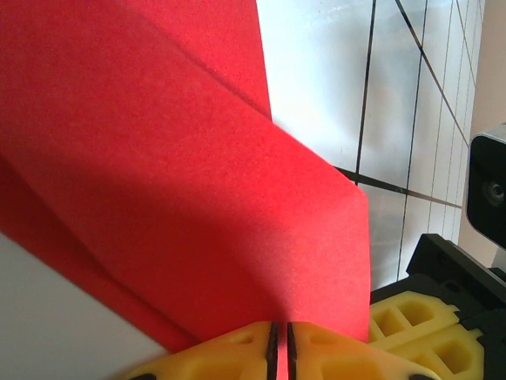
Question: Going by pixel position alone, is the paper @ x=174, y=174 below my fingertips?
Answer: no

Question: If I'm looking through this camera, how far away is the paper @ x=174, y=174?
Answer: 6.6 cm

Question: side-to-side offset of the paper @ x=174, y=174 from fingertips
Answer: 2.1 cm to the left

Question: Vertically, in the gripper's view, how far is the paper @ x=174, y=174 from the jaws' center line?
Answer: 4.9 cm up

